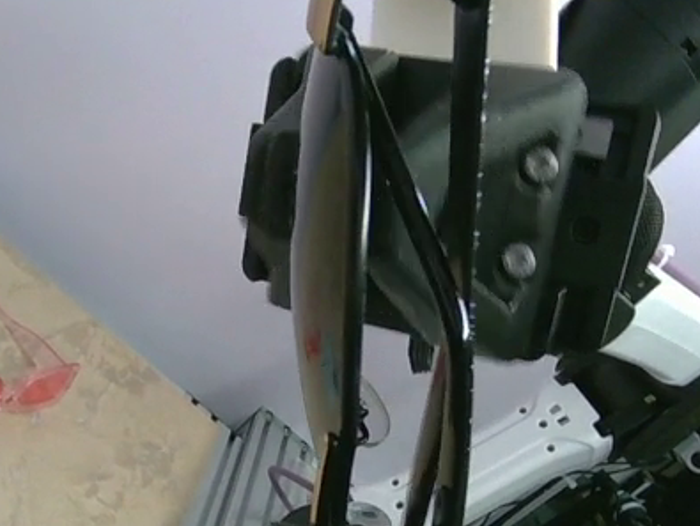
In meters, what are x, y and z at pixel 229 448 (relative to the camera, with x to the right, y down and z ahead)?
(-0.132, 0.203, 0.739)

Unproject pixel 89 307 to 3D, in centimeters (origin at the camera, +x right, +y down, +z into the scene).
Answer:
(-30.2, 5.1, 78.5)

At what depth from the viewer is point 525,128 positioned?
14.7 centimetres

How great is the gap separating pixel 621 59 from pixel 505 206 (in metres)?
0.105

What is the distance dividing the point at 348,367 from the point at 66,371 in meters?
0.587

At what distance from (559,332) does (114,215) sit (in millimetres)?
655

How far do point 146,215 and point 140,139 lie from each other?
8.2 cm

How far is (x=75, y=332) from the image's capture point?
2.221 feet

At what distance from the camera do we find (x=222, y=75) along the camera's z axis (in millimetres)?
713

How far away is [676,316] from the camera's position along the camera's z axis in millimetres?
420

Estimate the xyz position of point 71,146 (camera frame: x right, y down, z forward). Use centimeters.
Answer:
(-29.8, -12.5, 73.3)

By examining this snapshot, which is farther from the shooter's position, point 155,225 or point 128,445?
point 155,225

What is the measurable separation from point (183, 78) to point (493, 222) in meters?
0.617

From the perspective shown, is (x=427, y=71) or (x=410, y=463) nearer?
(x=427, y=71)

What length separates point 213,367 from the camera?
814 mm

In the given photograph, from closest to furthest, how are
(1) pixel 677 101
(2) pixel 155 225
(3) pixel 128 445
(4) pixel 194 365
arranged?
(1) pixel 677 101, (3) pixel 128 445, (2) pixel 155 225, (4) pixel 194 365

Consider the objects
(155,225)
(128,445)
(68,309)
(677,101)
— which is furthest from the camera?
(155,225)

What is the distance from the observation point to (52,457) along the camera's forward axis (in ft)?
1.740

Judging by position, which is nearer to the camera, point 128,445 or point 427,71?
point 427,71

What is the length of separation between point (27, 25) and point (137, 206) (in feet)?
0.686

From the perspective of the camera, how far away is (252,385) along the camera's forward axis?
2.703 feet

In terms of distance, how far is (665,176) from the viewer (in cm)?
72.2

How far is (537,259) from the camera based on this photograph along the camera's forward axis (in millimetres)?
165
